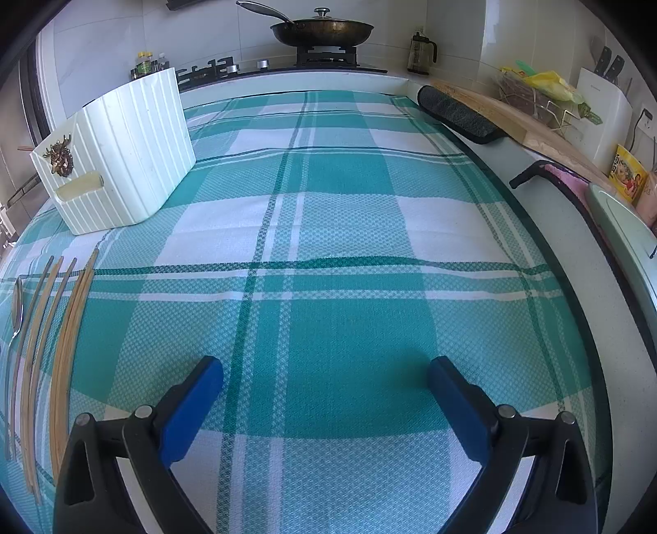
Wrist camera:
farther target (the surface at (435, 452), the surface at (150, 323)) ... The surface at (150, 323)
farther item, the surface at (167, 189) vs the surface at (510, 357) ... The surface at (167, 189)
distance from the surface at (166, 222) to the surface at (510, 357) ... 26.3 cm
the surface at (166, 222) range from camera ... 17.8 cm
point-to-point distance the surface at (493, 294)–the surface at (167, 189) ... 28.1 cm
